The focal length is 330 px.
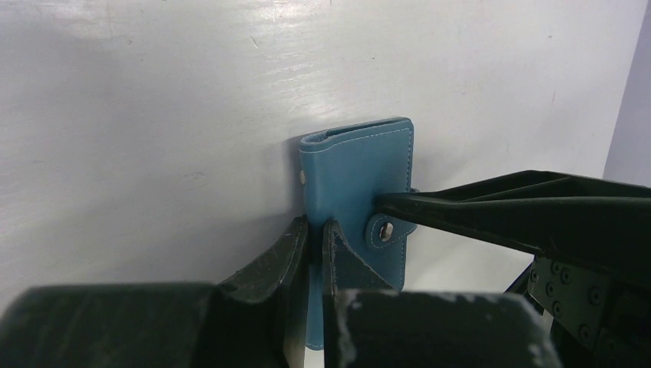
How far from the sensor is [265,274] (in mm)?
84

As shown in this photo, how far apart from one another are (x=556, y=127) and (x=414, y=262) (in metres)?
0.25

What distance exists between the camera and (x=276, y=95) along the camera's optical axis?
13.3cm

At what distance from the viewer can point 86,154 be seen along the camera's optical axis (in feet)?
0.32

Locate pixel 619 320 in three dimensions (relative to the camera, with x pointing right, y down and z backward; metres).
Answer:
(0.101, 0.046, -0.115)

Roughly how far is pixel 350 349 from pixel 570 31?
39.6cm

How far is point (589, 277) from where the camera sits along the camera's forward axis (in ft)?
0.42

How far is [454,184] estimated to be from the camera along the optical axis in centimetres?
24.3

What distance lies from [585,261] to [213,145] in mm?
126

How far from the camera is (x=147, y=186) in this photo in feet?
0.36

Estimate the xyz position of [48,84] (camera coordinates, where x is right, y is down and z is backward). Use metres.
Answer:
(-0.075, -0.028, -0.088)

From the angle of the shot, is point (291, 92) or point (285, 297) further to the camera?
point (291, 92)

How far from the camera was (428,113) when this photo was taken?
201 millimetres

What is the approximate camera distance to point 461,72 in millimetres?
213

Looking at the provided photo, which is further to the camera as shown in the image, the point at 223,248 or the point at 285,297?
the point at 223,248

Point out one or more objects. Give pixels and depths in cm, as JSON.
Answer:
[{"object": "white table", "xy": [153, 114], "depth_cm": 10.6}, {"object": "holder", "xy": [357, 169], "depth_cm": 15.4}]

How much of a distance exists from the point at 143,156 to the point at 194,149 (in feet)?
0.05

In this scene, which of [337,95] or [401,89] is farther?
[401,89]
